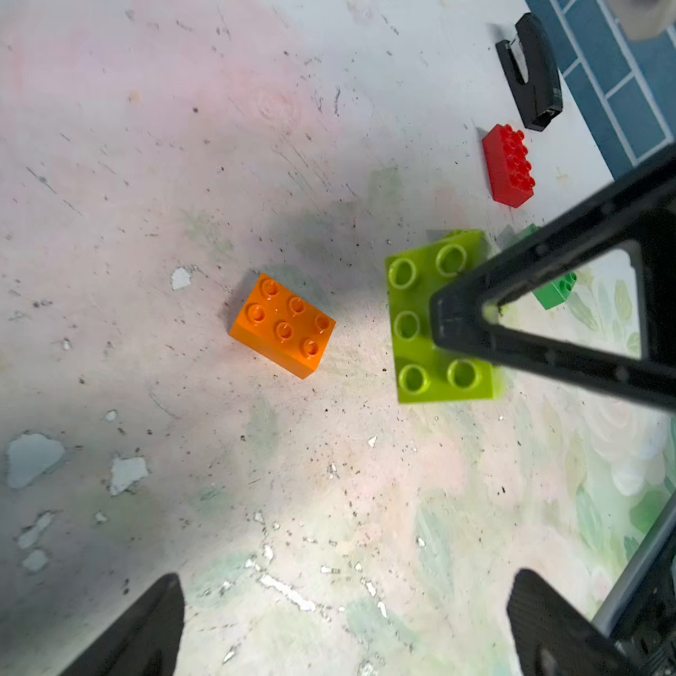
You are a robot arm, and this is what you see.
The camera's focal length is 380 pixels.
<question>If the arm must approach the orange brick at (282, 327) from the side without crossing over the lime-green studded plastic brick at (436, 374) in the image, should it come from the left or right?
[A] left
[B] right</question>
<answer>[A]</answer>
<question>If the arm swaps the places of the orange brick at (282, 327) and the lime-green studded plastic brick at (436, 374), which way does the orange brick at (282, 327) travel in the image, right or left?
[A] left
[B] right</question>
<answer>[B]</answer>
<question>With fake shallow focus locked on the nearest part of the scene, which of the orange brick at (282, 327) or the lime-green studded plastic brick at (436, 374) would look softer?
[A] the orange brick
[B] the lime-green studded plastic brick</question>
<answer>[A]</answer>
<question>Advising a photographer using on-camera flash on two matching objects: which risks being underexposed, the orange brick at (282, 327) or the lime-green studded plastic brick at (436, 374)?
[A] the lime-green studded plastic brick
[B] the orange brick</question>
<answer>[B]</answer>
